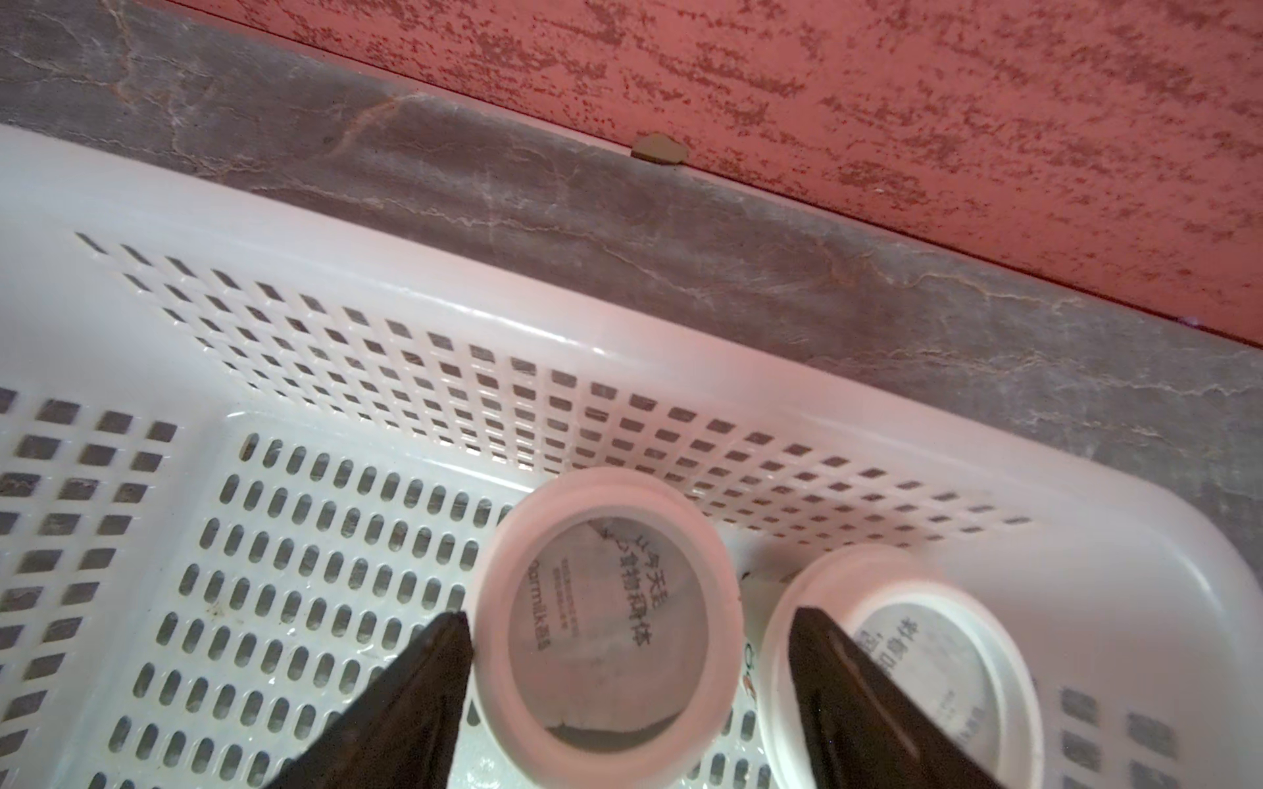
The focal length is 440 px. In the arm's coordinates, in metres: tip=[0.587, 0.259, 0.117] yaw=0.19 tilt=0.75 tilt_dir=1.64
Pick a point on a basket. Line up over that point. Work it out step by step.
Basket: at (423, 301)
Where the gripper would land: (600, 585)
Offset right in the image ≈ -0.046 m
Offset up in the image ≈ 0.066 m
Image right, in the arm's axes = (cos(yaw), sin(yaw)) = (cos(0.19), sin(0.19)) = (0.982, 0.189)
Image up, in the arm's axes = (-sin(yaw), cos(yaw)) = (-0.189, 0.982)
Move = offset right × image right + offset up × image up = -0.046 × (0.982, 0.189) + 0.066 × (-0.189, 0.982) = (-0.058, 0.056) m
Goal = tip + move = (0.587, 0.259) + (-0.058, 0.056) = (0.529, 0.315) m
Distance to move = √((-0.058)² + 0.056²) = 0.081 m
Already lined up (within 0.02 m)? 0.081 ≥ 0.02, so no
